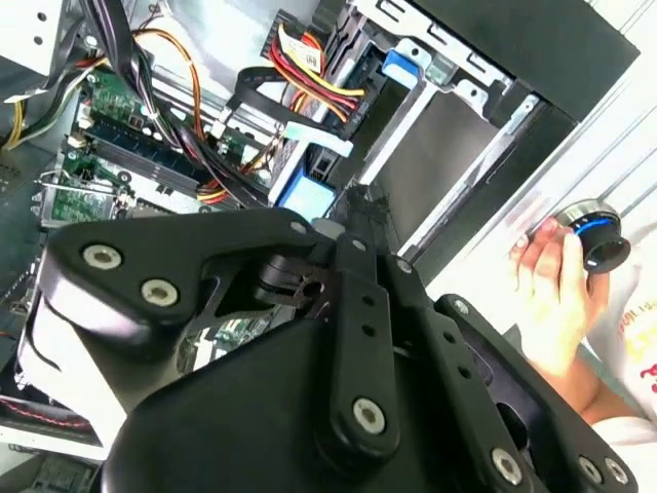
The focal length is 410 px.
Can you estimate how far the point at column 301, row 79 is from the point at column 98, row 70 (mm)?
208
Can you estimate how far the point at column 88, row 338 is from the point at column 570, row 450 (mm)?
92
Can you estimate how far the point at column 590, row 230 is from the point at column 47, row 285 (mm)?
453
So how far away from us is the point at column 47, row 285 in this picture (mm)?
67
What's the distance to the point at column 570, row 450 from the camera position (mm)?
80
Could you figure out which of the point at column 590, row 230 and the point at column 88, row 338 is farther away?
point at column 590, row 230
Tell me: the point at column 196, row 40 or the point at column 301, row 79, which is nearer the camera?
point at column 301, row 79
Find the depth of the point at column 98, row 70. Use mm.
307
